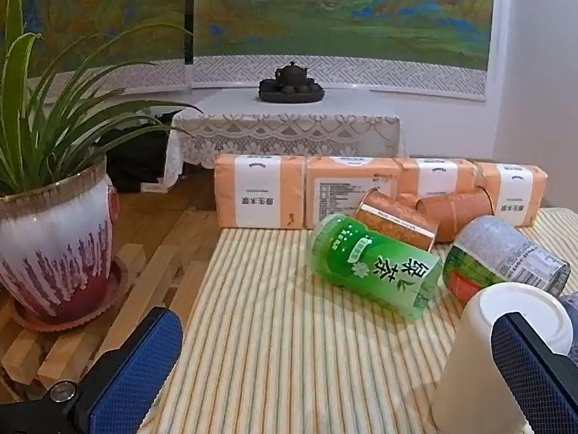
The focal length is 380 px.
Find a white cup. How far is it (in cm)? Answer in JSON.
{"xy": [477, 410], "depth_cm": 18.8}
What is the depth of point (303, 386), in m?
0.251
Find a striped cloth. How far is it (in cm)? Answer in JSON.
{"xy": [296, 397], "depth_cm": 24.1}
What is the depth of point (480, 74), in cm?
176.5
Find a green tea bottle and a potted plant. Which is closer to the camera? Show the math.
Green tea bottle: at (391, 272), depth ≈ 31.1 cm
Potted plant: at (34, 178), depth ≈ 25.4 cm
Depths: 25.4 < 31.1
Closer to the camera: potted plant
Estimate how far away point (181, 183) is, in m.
1.387
